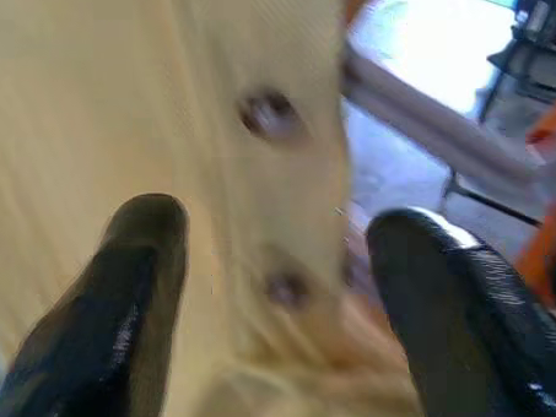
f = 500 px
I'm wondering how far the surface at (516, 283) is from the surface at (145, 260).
53 millimeters
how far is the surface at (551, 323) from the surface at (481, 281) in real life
10 millimeters
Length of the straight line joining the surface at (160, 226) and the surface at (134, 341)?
27 millimeters
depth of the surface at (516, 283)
71 millimeters
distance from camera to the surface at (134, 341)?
61 millimeters
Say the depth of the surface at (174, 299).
84 millimeters
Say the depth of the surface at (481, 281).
71 millimeters
